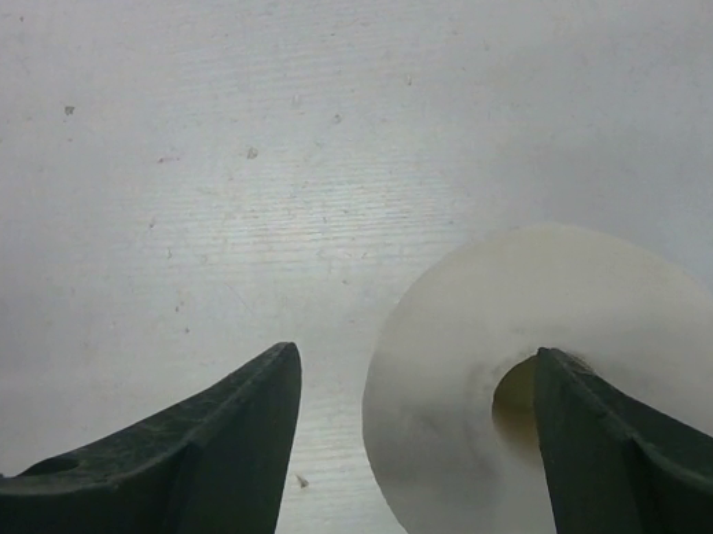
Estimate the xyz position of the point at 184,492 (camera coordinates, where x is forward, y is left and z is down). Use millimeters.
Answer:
(82, 23, 30)

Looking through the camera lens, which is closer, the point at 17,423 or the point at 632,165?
the point at 632,165

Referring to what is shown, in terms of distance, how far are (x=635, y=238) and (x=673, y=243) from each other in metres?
0.017

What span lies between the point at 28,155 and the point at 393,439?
0.242m

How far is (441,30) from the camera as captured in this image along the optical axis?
0.277m

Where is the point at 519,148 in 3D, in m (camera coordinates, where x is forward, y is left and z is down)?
(0.268, -0.075, -0.054)

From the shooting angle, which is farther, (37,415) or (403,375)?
(37,415)

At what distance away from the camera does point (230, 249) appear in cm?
29.0

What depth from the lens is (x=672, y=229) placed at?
0.254 metres

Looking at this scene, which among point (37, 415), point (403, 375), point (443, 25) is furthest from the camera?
point (37, 415)

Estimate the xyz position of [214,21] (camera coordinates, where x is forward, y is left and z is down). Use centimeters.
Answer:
(29.7, 6.6, -11.7)

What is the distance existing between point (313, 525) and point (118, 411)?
0.108 meters

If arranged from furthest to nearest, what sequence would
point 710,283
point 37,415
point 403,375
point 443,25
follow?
1. point 37,415
2. point 443,25
3. point 710,283
4. point 403,375

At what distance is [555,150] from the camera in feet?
0.871

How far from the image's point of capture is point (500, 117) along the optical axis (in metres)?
0.271

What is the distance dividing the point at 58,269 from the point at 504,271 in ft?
0.760

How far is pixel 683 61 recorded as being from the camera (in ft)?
0.843

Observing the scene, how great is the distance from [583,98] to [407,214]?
9.7 cm

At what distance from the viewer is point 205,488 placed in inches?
3.48

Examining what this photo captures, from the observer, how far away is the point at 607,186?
26.0 centimetres

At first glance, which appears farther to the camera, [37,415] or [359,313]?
[37,415]

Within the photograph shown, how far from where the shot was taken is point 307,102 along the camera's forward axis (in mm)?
287

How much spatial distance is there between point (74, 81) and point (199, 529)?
0.279m
